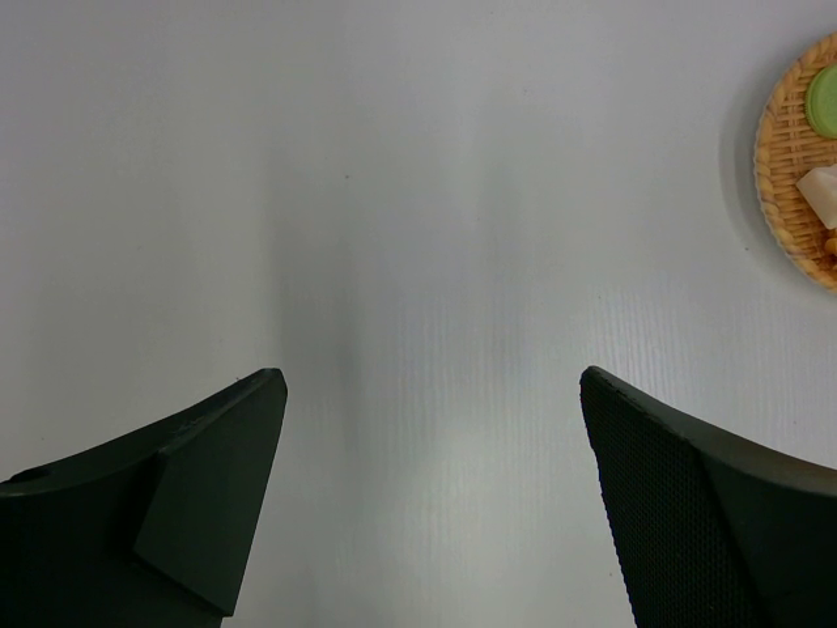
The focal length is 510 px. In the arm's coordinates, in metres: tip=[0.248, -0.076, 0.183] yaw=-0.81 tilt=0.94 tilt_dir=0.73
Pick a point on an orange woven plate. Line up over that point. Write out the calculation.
Orange woven plate: at (789, 147)
Where the gripper would land: (422, 364)
Error right in the picture ≈ 0.221 m
Error up in the picture ≈ 0.129 m
Picture right, in the arm's axes = (cos(yaw), sin(yaw)) = (cos(-0.81), sin(-0.81)) = (0.689, -0.724)
Picture up, in the arm's axes = (-sin(yaw), cos(yaw)) = (0.724, 0.689)
Move = error right · picture right + error up · picture up = 0.221 · (0.689, -0.724) + 0.129 · (0.724, 0.689) = (0.246, -0.071) m
New position = tip + move = (0.248, -0.076) + (0.246, -0.071) = (0.494, -0.147) m
Length of the move = √(0.246² + (-0.071)²) = 0.256 m
Lined up before the move (within 0.02 m)? 0.256 ≥ 0.02, so no
